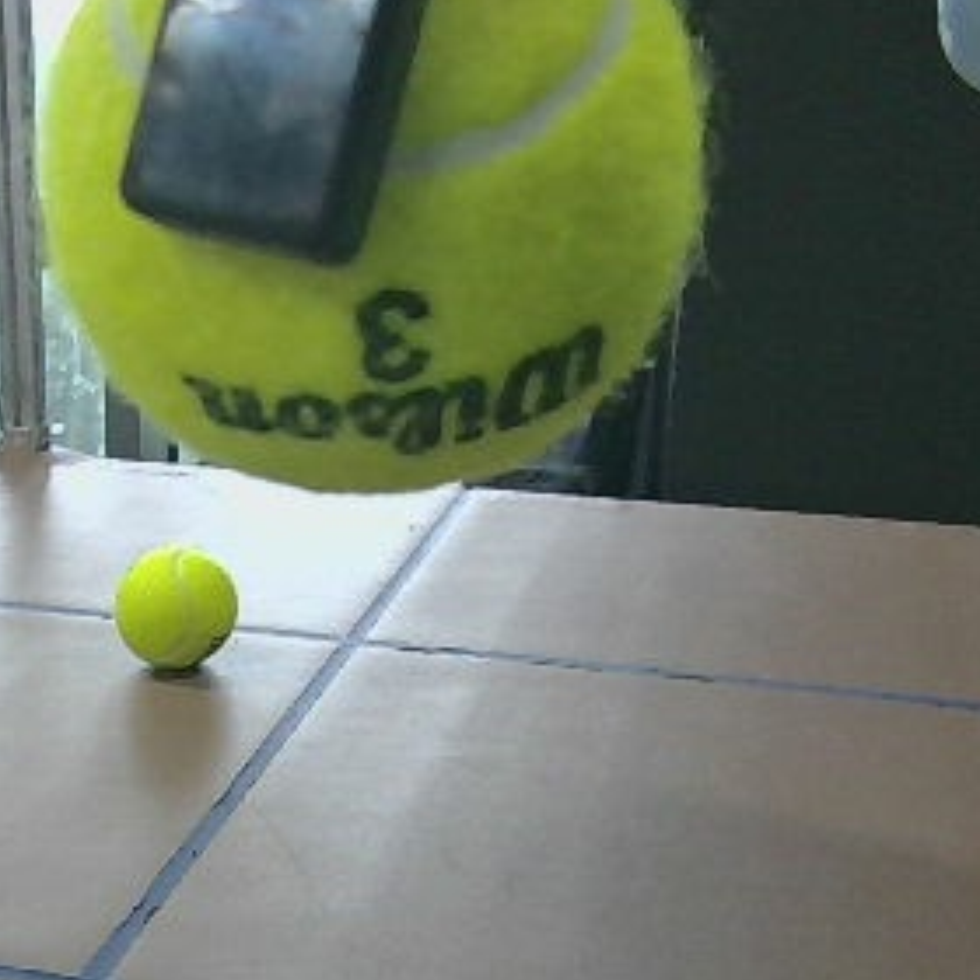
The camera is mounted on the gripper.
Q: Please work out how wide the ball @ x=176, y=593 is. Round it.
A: 7 centimeters
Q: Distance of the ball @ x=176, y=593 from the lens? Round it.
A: 87 centimeters
